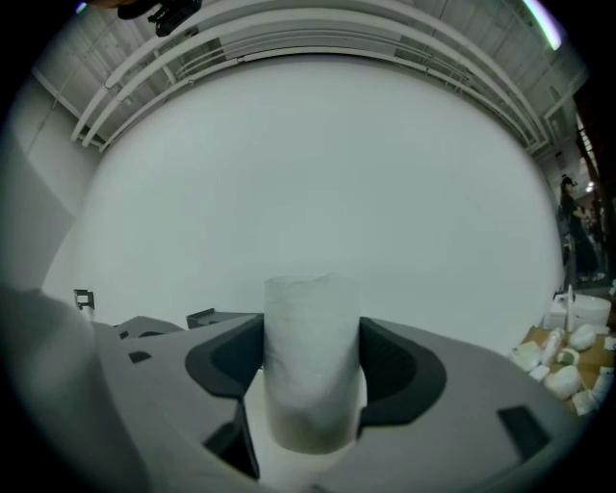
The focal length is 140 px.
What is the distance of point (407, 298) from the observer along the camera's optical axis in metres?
0.275

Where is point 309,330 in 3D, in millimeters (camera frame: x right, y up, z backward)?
(-1, -55, -85)

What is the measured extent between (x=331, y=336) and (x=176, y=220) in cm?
47.7

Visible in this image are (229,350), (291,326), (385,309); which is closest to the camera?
(229,350)

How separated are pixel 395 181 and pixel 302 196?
0.737 feet

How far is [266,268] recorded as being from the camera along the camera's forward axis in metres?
0.304

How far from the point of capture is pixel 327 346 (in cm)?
8.4

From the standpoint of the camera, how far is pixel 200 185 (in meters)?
0.331

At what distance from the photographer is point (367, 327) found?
0.089 meters

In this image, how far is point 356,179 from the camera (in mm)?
308

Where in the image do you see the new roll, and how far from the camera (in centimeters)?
(310, 318), 8.7 centimeters

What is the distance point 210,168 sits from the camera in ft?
1.097

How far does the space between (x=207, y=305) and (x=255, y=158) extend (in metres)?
0.381

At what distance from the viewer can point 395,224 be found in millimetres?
294

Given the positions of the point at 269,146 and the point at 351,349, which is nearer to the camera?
the point at 351,349

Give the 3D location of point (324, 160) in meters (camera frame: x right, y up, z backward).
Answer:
(0.035, 0.203, -0.316)

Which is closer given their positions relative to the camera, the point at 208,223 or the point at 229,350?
the point at 229,350

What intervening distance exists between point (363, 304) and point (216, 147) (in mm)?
575
